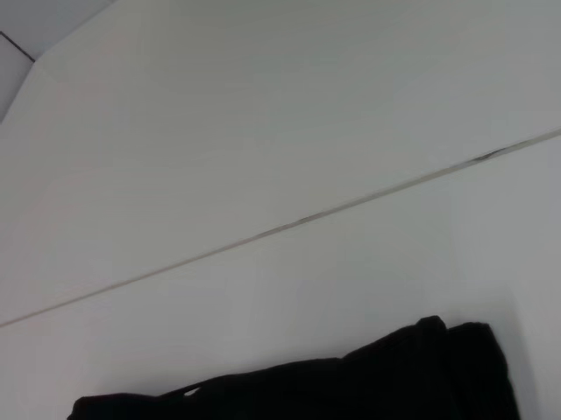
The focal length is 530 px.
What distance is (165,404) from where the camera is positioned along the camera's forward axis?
288mm

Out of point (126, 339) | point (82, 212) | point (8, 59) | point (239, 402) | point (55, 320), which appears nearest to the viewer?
point (239, 402)

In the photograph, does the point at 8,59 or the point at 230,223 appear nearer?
the point at 230,223

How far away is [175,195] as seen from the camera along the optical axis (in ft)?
1.419

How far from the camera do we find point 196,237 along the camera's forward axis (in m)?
0.385

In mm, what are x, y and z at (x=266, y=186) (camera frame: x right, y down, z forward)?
(-13, -18, 371)

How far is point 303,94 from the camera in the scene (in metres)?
0.411

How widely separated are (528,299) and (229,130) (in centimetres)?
28.3

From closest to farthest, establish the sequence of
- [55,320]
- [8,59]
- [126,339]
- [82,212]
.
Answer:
[126,339] < [55,320] < [82,212] < [8,59]

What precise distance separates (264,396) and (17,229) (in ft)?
1.420

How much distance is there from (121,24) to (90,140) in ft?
0.843

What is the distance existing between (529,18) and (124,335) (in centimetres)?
32.9

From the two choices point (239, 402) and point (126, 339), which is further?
point (126, 339)

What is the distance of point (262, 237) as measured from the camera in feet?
1.131

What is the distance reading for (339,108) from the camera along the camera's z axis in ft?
1.228

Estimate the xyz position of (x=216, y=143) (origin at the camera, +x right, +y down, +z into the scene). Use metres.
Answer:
(-0.058, -0.058, 0.444)

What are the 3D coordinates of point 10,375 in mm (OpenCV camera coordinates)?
(-215, 129, 420)

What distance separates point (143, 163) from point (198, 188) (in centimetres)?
10.4

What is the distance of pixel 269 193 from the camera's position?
1.200ft

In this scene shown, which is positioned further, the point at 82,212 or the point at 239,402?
the point at 82,212

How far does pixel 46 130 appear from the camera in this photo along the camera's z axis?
699 mm

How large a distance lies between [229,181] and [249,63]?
143 mm

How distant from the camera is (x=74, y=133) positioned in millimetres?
637
